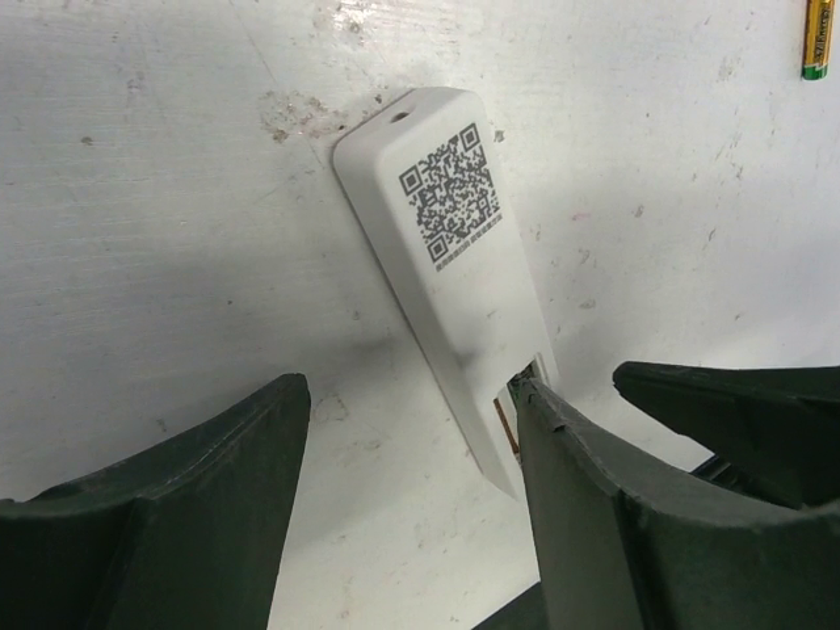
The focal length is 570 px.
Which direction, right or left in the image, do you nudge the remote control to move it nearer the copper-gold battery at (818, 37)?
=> right
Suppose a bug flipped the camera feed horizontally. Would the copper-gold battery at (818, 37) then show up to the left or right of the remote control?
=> left
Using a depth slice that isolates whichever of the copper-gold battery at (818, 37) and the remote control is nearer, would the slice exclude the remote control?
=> no
